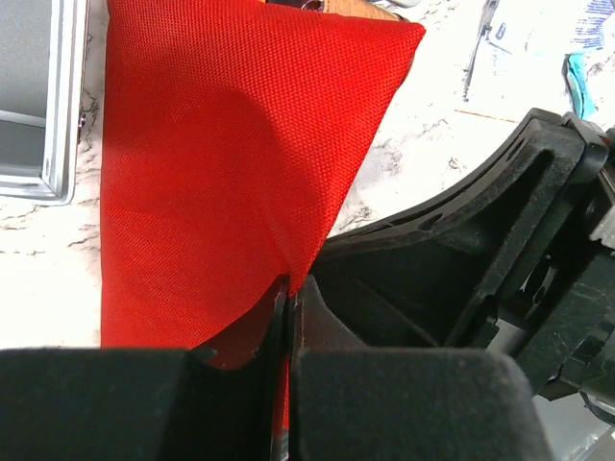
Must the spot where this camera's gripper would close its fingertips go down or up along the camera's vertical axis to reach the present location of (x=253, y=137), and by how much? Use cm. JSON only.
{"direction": "up", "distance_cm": 5.0}

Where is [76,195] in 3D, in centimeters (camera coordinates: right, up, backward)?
(-11.3, 1.9, -18.0)

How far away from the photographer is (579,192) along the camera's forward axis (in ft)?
0.31

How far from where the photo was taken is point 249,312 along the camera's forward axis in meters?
0.10

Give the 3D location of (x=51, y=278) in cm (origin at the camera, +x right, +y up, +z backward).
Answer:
(-12.9, -2.1, -18.6)

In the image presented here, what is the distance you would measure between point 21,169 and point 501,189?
114 mm

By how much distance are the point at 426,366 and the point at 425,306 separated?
113 millimetres

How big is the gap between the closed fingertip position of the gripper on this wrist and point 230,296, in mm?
29

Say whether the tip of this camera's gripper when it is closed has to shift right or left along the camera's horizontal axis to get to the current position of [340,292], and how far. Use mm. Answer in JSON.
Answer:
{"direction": "right", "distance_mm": 19}

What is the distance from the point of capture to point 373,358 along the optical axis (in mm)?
33

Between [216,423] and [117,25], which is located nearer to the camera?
[216,423]

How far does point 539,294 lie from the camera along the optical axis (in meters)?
0.11

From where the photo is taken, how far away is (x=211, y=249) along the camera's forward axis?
157mm

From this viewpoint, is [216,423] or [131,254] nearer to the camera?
[216,423]

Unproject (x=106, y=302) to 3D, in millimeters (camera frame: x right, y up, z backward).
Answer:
(-105, -34, -192)

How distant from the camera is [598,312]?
0.09 meters

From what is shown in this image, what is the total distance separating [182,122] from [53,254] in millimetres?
101

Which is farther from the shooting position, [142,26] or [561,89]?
[561,89]

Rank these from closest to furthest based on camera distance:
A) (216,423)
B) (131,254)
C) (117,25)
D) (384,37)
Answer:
1. (216,423)
2. (384,37)
3. (117,25)
4. (131,254)

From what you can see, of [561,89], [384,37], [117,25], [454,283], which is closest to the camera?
[384,37]

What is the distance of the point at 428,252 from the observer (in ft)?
0.43

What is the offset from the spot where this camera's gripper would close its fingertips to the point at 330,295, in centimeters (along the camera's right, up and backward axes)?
(1.5, -0.7, -1.1)

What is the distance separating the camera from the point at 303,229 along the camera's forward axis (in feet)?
0.37

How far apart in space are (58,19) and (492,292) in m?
0.12

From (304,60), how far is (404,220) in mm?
69

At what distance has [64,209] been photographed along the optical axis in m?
0.18
